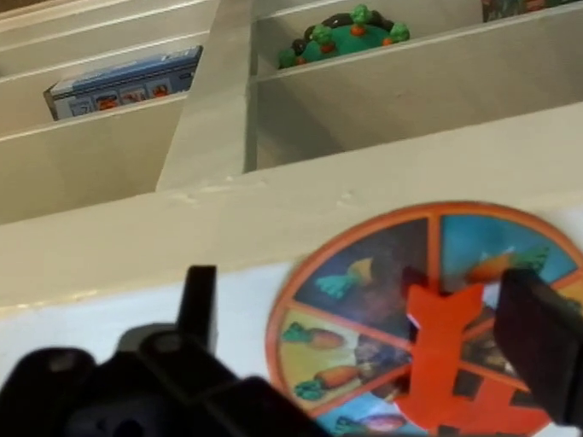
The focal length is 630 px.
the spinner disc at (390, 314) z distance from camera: 180 millimeters
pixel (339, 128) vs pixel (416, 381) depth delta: 377 millimeters
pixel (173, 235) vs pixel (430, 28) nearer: Pixel (173, 235)
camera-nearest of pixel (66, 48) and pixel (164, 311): Pixel (164, 311)
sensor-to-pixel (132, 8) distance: 1080 millimeters
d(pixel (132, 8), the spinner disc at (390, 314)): 1029 millimeters
